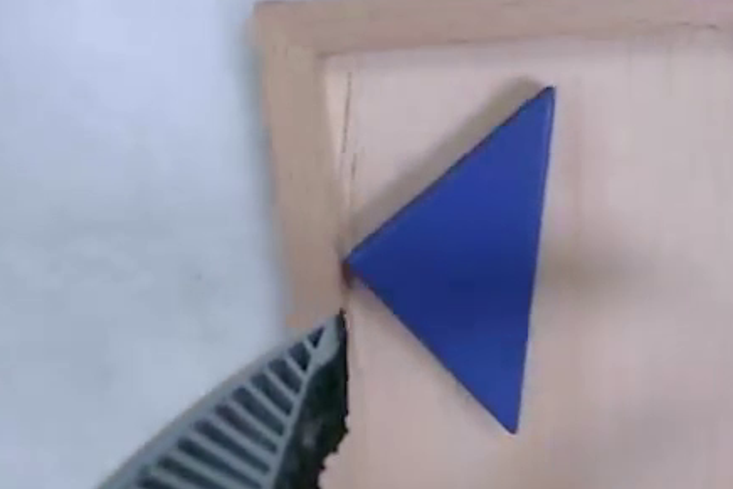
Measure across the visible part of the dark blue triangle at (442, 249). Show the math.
Physical size: about 3.5 cm
Opposite edges: (362, 240), (536, 261)
Size in the image = sqrt((536 - 362)^2 + (261 - 240)^2) = 175 px
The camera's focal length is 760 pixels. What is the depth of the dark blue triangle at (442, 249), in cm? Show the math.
Distance from the camera = focal length * physical size / size in the image = 760 * 3.5 / 175 = 15.2 cm
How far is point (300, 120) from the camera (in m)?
0.147
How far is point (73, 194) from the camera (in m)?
0.157
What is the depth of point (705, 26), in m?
0.139
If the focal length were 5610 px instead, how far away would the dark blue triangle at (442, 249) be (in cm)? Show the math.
Distance from the camera = focal length * physical size / size in the image = 5610 * 3.5 / 175 = 112.2 cm
